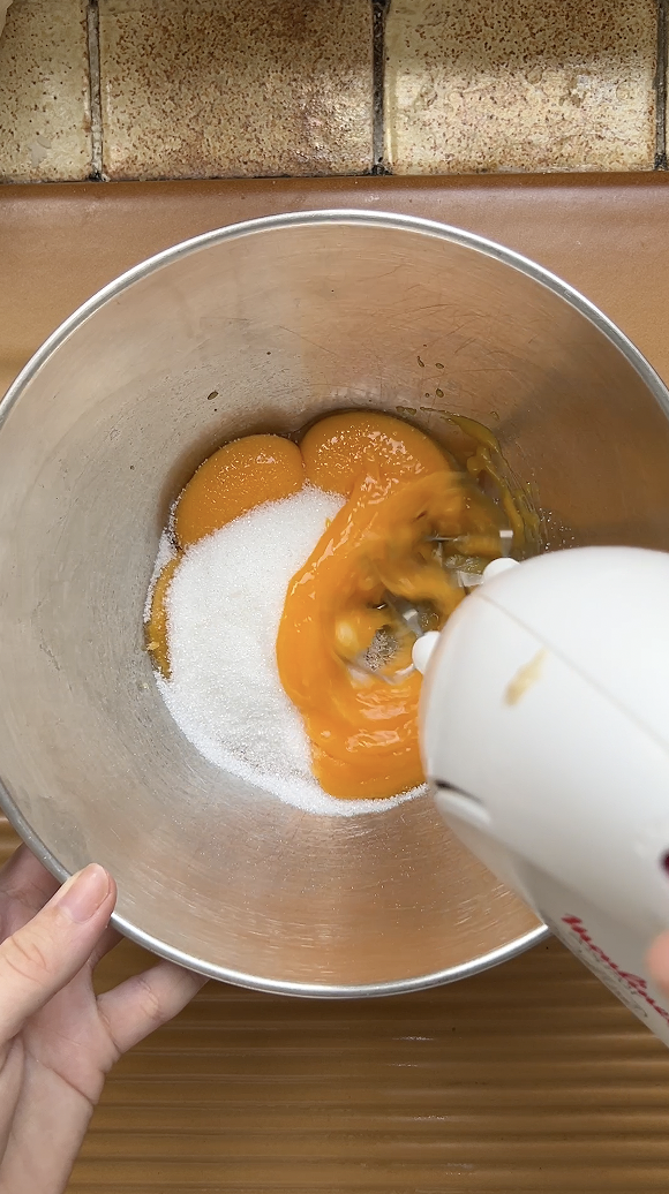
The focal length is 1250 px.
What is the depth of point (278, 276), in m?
0.33
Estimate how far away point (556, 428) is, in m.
0.34
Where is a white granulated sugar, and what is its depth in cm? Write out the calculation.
Position in the image: (246, 650)
Edges: (237, 519), (258, 786)
Apparent size = √((258 - 237)² + (786 - 519)²) = 268 px
Actual size ≈ 8.0 cm
Distance = focal length × actual size / apparent size = 1250 × 8.0 / 268 = 37.3 cm
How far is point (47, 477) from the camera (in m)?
0.33
